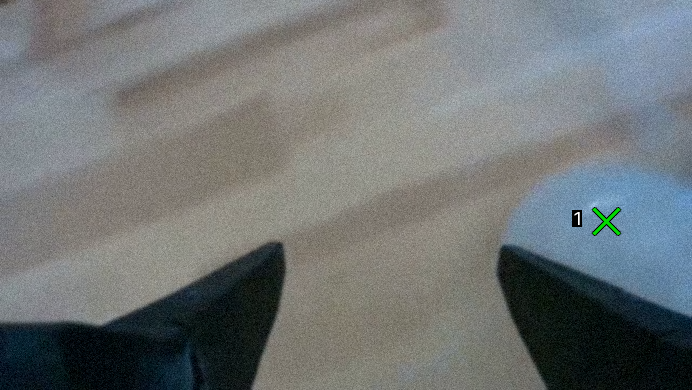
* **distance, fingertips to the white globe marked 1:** 10.4 cm
